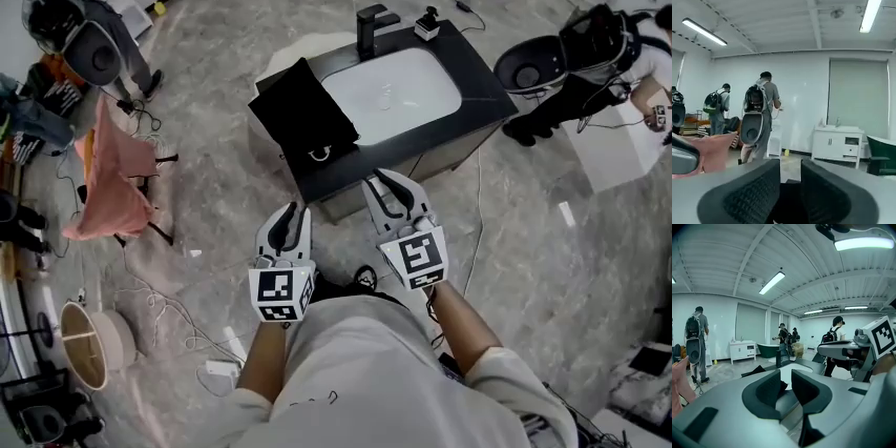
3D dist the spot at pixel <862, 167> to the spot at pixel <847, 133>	3 ft
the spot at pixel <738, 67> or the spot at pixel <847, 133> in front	The spot at pixel <847, 133>
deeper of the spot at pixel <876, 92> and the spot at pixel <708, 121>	The spot at pixel <708, 121>
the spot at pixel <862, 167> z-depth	8 ft
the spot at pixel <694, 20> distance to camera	7 ft
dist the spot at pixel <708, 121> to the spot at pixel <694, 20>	9 ft
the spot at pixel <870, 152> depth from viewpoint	9 ft
